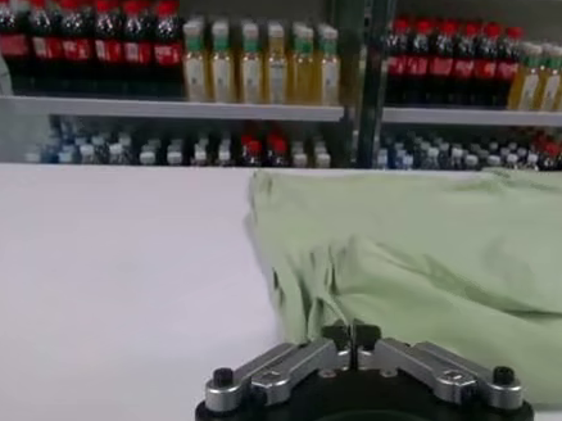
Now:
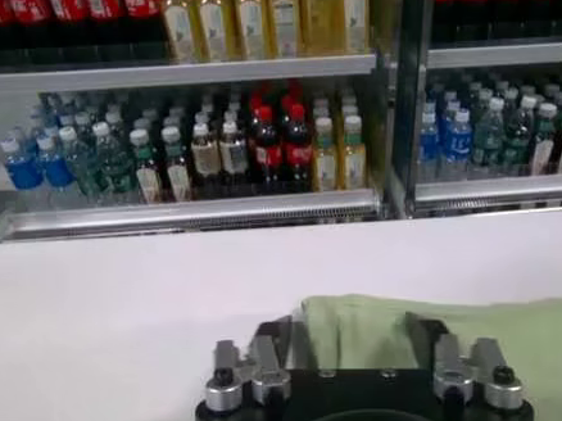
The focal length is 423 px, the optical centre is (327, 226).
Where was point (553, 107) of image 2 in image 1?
[475, 158]
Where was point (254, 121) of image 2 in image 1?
[243, 154]
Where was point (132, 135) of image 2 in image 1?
[142, 155]
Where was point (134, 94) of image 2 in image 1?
[140, 127]
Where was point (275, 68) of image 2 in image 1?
[266, 111]
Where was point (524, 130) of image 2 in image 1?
hidden
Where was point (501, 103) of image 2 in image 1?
[436, 151]
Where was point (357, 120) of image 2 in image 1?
[326, 156]
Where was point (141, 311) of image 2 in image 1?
[238, 192]
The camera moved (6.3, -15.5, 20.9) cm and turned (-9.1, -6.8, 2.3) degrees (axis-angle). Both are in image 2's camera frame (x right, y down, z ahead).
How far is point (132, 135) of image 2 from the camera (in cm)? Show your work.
Match in image 1: (142, 155)
Lens distortion: small
With the camera's turn undone = (142, 155) rotated by (9.1, 6.8, -2.3) degrees = (189, 95)
Disparity in x = 189 - 132 = 57 px
Pixels from centre = 189 - 327 = -138 px
Depth = (focal length * move right - pixels from centre * move ahead) / disparity = (423 * 6.3 - (-138) * 20.9) / 57 = (2664.9 - (-2884.2)) / 57 = 5549.1 / 57 = 97.4 cm
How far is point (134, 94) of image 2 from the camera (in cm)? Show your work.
Match in image 1: (140, 127)
Lens distortion: small
With the camera's turn undone = (140, 127) rotated by (9.1, 6.8, -2.3) degrees = (185, 66)
Disparity in x = 185 - 134 = 51 px
Pixels from centre = 185 - 327 = -142 px
Depth = (focal length * move right - pixels from centre * move ahead) / disparity = (423 * 6.3 - (-142) * 20.9) / 51 = (2664.9 - (-2967.8)) / 51 = 5632.7 / 51 = 110.4 cm
